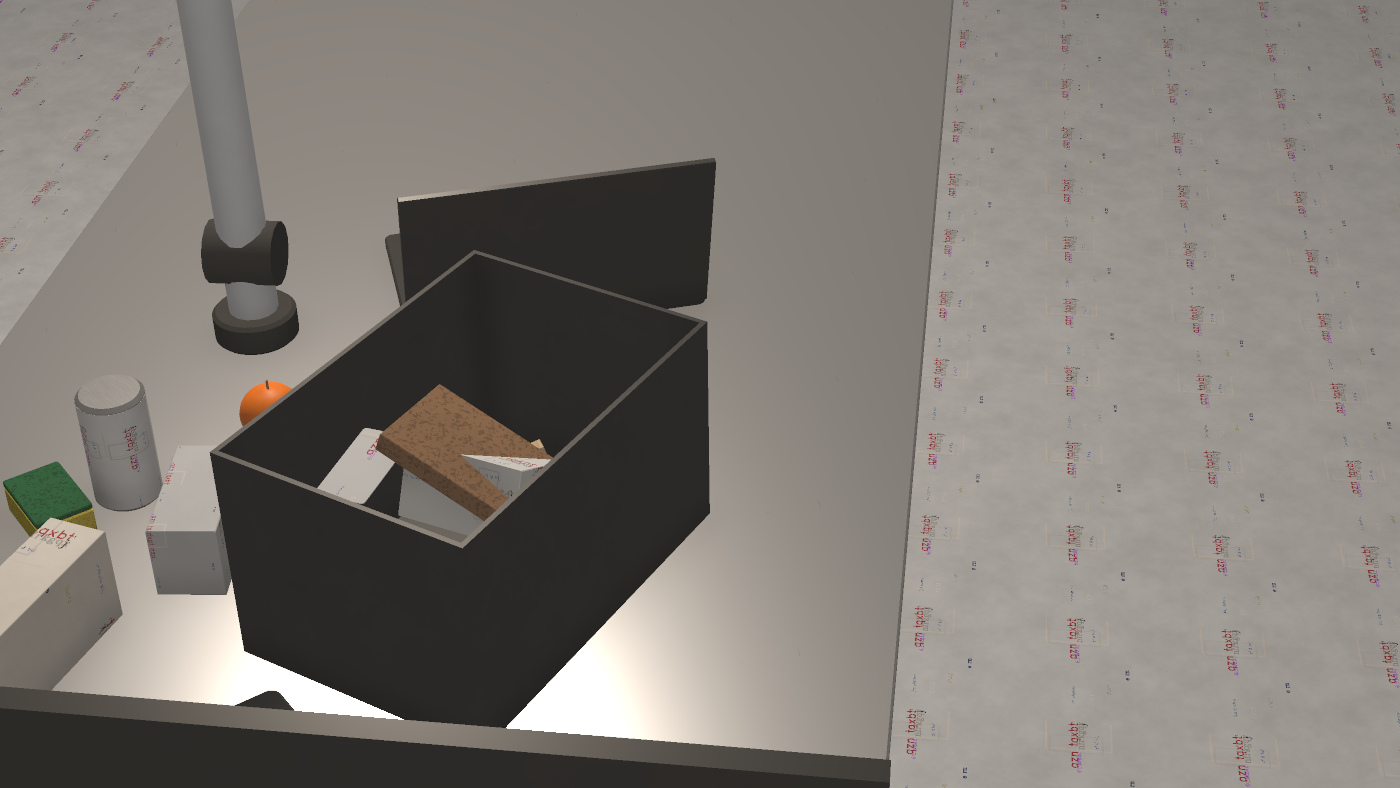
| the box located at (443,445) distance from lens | 6 feet |
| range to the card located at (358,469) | 6 feet |
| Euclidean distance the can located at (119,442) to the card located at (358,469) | 1 foot |
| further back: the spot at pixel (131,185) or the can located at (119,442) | the spot at pixel (131,185) |
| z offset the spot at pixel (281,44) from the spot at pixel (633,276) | 2 feet |
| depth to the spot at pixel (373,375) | 7 feet |
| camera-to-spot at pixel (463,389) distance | 7 feet |
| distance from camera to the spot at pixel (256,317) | 8 feet |
